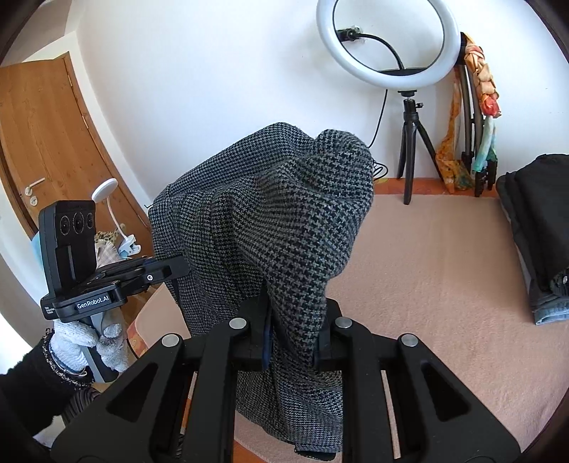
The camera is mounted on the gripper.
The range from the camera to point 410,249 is 315mm.
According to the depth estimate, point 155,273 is 150mm from the camera.
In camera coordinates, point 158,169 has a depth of 1116mm.
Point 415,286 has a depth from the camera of 262mm.
